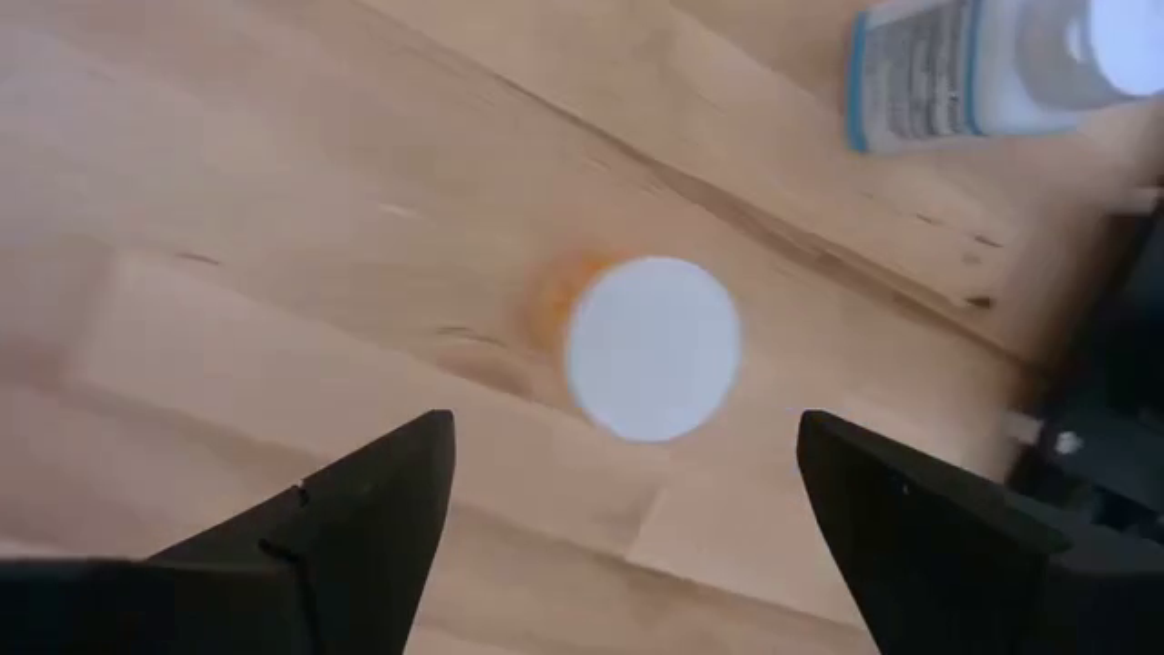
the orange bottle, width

Roughly 4.2 centimeters.

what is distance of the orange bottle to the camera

13.8 centimeters, roughly.

